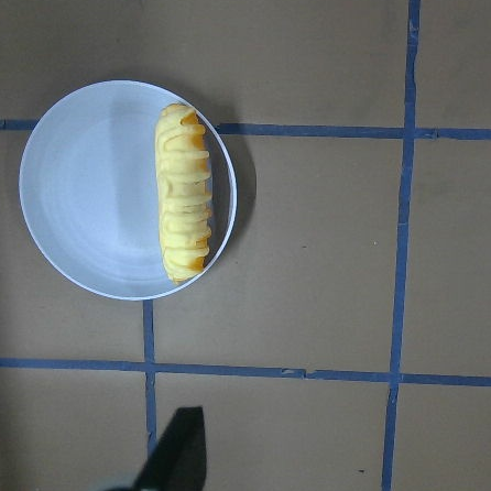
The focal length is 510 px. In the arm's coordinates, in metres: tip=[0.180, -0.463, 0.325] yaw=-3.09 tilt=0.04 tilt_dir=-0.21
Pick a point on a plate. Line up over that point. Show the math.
Plate: at (88, 194)
Going straight down, the gripper lands at: (347, 255)
Offset right in the image ≈ -0.245 m
Offset up in the image ≈ 0.064 m
Image right, in the arm's axes = (cos(yaw), sin(yaw)) = (cos(-3.09), sin(-3.09)) = (-0.999, -0.052)
Image up, in the arm's axes = (-sin(yaw), cos(yaw)) = (0.052, -0.999)
Move = offset right × image right + offset up × image up = -0.245 × (-0.999, -0.052) + 0.064 × (0.052, -0.999) = (0.248, -0.051) m
Target = tip + move = (0.180, -0.463) + (0.248, -0.051) = (0.428, -0.514) m
Distance to move = √(0.248² + (-0.051)²) = 0.253 m
Lined up to begin with (within 0.02 m)? 0.253 ≥ 0.02, so no
